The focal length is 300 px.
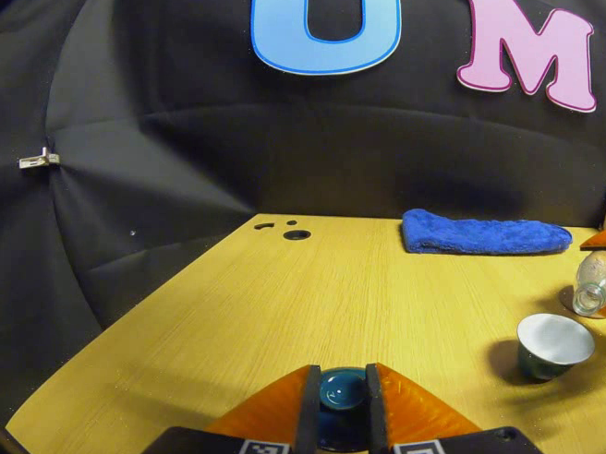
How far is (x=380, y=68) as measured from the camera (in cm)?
47.0

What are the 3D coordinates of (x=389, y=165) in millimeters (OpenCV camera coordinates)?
(175, -146, 579)

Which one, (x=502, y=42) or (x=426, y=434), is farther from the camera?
(x=502, y=42)

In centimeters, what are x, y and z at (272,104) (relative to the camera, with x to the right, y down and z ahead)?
(-6.9, -28.3, 55.6)

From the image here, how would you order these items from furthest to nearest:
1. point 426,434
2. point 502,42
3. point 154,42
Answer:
point 154,42 > point 502,42 > point 426,434

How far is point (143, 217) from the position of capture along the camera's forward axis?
671 millimetres

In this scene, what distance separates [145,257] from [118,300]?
0.487 feet

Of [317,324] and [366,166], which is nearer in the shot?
[317,324]

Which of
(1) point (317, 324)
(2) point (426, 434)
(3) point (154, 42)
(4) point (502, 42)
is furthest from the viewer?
(3) point (154, 42)

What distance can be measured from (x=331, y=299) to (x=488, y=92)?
0.52 metres

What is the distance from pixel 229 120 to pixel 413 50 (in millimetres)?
409

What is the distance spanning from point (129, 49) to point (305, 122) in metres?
0.51

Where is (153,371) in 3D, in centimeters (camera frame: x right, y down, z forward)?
(-15.0, 15.4, 22.8)

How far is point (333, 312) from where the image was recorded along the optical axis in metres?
0.34

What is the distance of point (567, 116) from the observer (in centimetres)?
40.0

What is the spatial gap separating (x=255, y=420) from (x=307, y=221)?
60.8 cm

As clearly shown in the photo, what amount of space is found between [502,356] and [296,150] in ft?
1.81

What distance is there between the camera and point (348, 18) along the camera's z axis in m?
0.42

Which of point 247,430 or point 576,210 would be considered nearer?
point 247,430

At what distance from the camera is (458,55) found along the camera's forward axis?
0.41 meters

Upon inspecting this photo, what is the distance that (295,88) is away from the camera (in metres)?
0.53

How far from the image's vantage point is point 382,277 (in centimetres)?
41.8

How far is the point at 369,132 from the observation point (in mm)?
548
